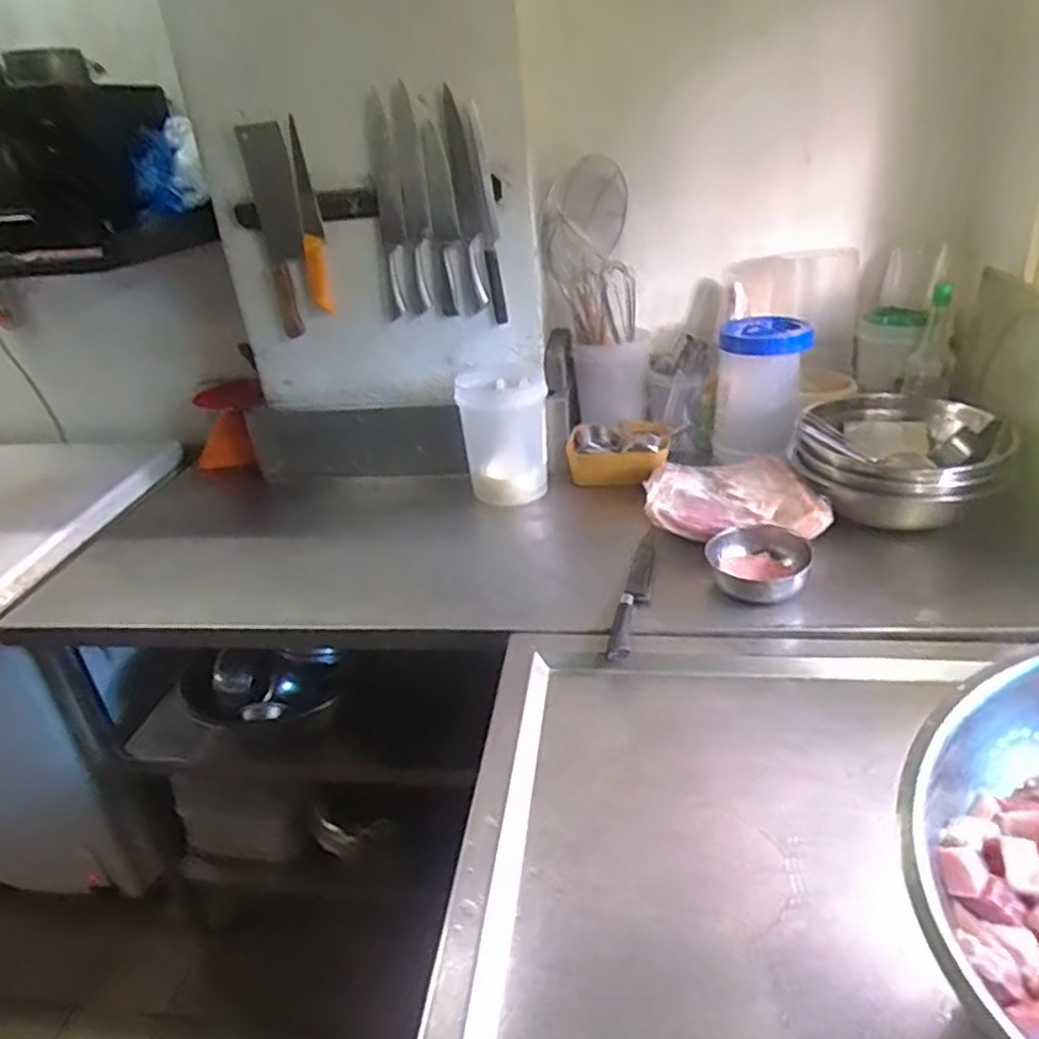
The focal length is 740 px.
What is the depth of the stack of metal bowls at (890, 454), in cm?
125.6
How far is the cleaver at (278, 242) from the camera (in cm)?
143.9
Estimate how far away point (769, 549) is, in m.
1.056
